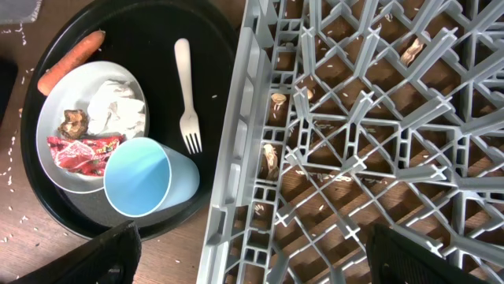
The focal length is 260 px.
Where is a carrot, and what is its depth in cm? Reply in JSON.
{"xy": [77, 55], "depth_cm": 38.0}
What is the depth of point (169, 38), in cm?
36.7
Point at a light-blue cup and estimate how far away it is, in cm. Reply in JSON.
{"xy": [151, 178], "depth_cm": 30.8}
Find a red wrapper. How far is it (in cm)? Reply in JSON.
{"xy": [81, 155], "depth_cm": 36.0}
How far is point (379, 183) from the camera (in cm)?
26.6
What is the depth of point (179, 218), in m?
0.311
